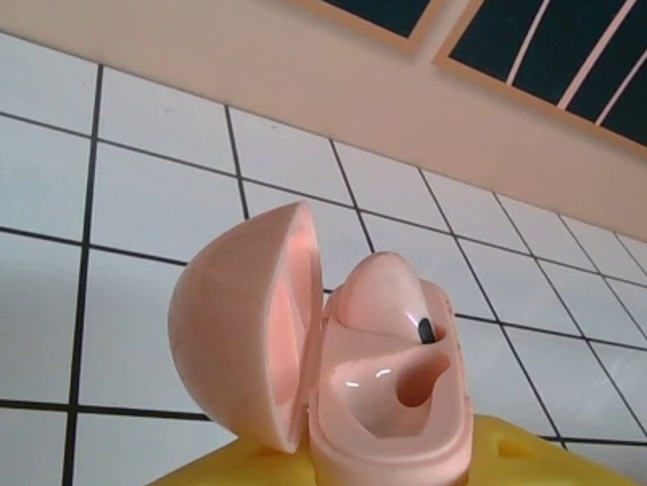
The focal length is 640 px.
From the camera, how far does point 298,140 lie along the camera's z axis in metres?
0.544

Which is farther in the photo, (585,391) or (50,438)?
(585,391)

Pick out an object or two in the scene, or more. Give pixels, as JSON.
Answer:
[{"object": "charging case", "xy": [382, 432]}]

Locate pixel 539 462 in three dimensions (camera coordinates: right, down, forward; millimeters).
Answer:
(26, 26, 74)

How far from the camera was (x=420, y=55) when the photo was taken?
538 mm

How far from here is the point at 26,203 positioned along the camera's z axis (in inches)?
13.76

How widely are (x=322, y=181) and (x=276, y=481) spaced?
0.448 m

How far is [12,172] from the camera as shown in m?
0.361

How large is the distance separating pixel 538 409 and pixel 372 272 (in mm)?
372

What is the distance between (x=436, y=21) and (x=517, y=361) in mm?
281

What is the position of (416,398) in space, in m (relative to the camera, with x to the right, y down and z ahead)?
(0.013, 0.022, 0.089)

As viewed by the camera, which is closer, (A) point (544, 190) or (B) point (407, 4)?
(B) point (407, 4)

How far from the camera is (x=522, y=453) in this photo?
78 millimetres

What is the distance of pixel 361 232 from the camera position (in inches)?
19.06

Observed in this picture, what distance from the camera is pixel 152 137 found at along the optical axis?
0.448 metres

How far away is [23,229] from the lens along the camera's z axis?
0.335 m

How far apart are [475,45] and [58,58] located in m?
0.334
